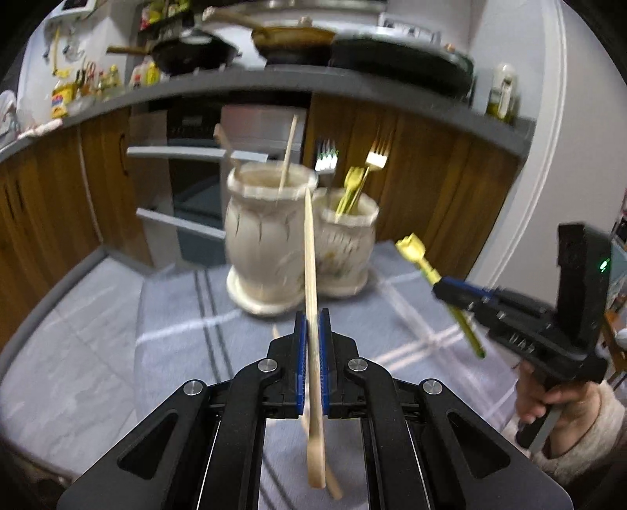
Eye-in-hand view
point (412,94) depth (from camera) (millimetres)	312
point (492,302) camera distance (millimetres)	143
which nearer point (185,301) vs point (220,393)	point (220,393)
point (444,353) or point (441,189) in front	point (444,353)
